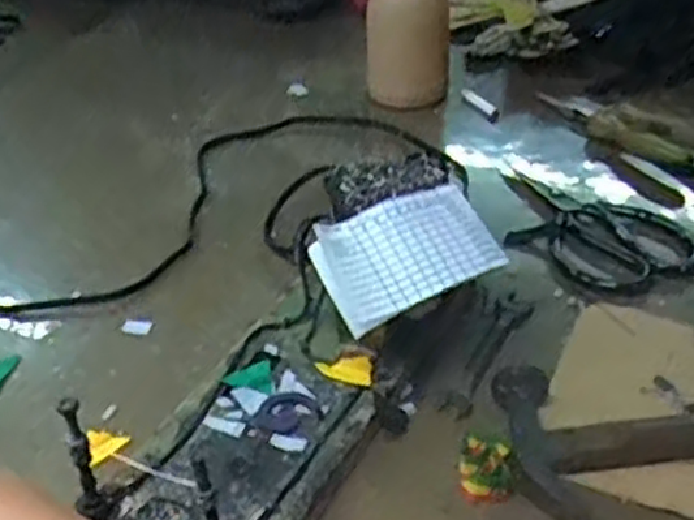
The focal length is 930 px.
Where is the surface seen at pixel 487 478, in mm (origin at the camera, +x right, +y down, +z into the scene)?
(76, 119, 503)

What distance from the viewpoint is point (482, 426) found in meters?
0.536

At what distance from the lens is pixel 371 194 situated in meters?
0.546

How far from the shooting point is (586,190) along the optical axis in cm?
74.7

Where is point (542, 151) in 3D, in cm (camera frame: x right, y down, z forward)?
(16.9, -9.3, 82.4)

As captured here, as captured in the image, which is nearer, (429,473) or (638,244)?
(429,473)

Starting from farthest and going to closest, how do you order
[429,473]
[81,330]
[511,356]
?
[81,330] → [511,356] → [429,473]

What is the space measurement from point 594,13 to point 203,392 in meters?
0.702

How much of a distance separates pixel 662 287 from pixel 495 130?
0.272 metres

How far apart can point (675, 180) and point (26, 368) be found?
0.524 m

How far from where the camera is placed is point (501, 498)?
1.627 ft

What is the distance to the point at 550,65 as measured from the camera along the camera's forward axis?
917 mm

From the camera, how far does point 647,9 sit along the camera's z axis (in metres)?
0.972

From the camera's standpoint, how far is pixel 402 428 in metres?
0.546

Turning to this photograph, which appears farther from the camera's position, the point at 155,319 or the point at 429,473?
the point at 155,319

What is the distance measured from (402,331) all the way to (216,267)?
0.178 metres

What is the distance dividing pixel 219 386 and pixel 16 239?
304 mm

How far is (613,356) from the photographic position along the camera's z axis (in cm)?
58.7

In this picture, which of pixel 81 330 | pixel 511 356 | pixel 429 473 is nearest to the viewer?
pixel 429 473

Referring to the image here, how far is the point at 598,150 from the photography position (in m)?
0.809

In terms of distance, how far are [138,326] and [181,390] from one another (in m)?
0.080

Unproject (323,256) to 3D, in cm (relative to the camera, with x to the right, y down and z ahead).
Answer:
(-1.3, -0.2, 51.8)

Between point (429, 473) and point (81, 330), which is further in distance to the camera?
point (81, 330)
